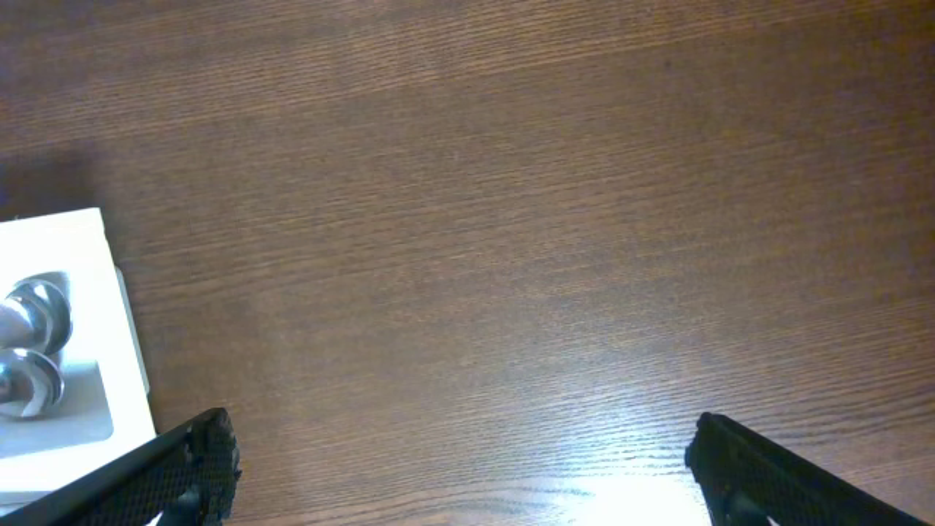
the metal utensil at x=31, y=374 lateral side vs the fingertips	left
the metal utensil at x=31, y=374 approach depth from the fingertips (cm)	13
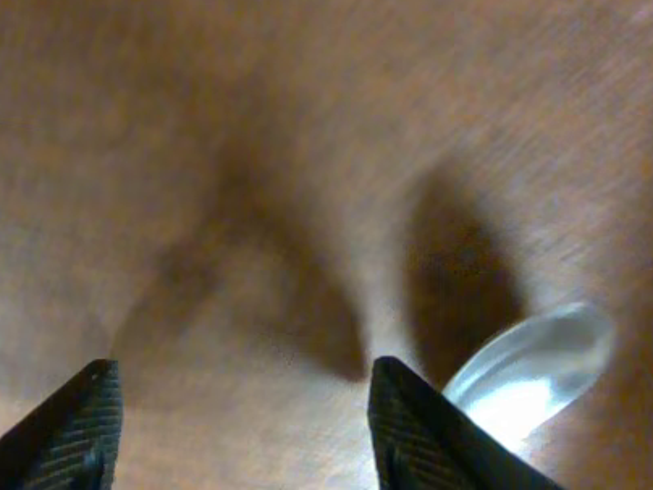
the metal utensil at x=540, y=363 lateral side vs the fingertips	right
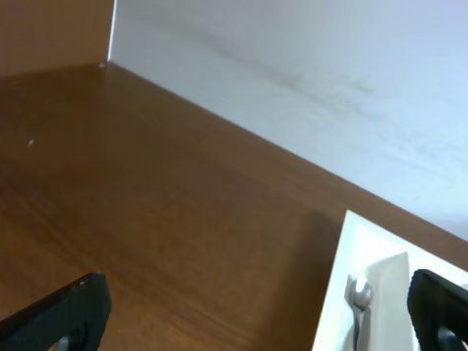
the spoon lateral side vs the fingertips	right
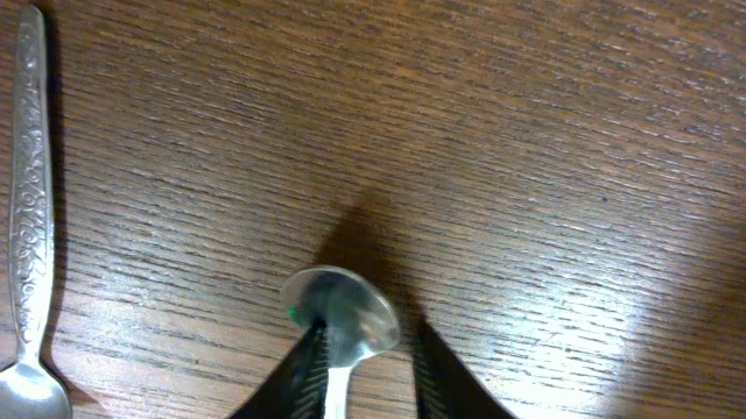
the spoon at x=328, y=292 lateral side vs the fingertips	left
